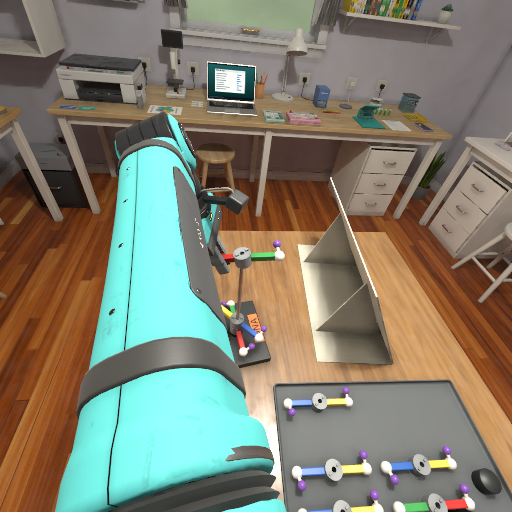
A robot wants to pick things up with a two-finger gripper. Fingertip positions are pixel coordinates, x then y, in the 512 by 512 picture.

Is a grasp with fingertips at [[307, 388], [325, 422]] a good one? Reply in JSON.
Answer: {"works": true}

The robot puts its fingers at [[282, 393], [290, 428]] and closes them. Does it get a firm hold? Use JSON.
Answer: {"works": false, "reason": "off_balance"}

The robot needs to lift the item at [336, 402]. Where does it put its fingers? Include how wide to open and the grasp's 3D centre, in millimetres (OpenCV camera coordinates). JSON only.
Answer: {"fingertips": [[313, 391], [322, 417]], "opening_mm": 54, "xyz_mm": [133, 318, 602]}

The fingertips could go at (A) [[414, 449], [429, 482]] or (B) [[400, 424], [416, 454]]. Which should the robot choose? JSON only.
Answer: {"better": "A", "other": "finger_hits_object"}

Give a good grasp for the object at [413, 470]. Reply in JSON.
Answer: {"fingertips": [[408, 449], [424, 484]]}

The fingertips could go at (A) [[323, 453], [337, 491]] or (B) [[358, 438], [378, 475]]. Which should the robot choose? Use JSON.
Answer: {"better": "A", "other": "slips"}

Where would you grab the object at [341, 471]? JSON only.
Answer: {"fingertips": [[326, 454], [336, 490]]}

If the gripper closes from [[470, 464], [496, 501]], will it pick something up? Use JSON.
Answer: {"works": true}

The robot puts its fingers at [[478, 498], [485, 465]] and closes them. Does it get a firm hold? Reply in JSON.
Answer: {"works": true}

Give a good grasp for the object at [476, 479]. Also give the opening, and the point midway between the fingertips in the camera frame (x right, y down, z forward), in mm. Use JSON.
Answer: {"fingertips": [[472, 463], [495, 503]], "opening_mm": 61, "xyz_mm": [433, 431, 533]}

